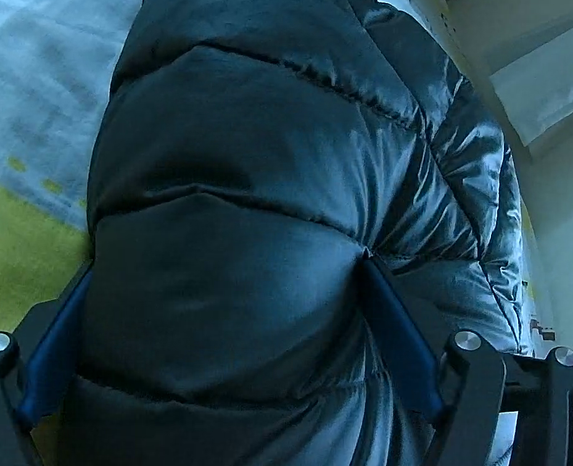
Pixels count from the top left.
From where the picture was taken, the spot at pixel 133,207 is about 84 millimetres away.
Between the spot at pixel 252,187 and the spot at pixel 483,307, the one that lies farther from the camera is the spot at pixel 483,307.
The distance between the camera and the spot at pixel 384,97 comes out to 104 millimetres.
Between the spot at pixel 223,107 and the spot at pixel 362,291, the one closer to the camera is the spot at pixel 223,107.
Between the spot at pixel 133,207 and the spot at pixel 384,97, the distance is 76 millimetres.
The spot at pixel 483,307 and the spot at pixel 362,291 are 49 millimetres apart.
